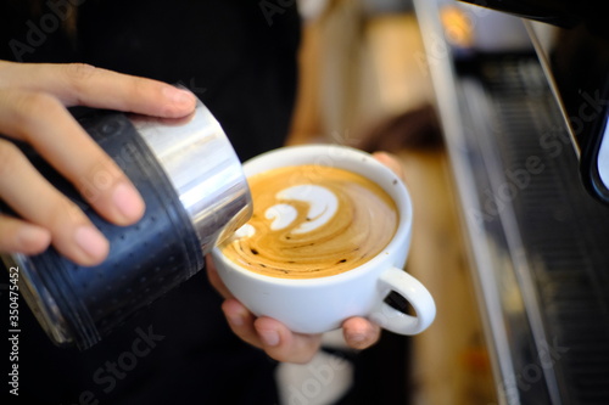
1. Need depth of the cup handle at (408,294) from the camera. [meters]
Maybe 0.447 meters.
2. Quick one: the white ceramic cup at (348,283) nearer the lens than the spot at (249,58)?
Yep.
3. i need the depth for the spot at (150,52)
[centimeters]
The depth is 60.5 centimeters.
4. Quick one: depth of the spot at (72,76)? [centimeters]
About 43.3 centimeters from the camera.
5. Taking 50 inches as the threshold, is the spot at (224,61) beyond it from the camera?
Nope.
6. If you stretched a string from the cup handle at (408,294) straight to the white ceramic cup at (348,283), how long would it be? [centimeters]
About 3.0 centimeters apart.
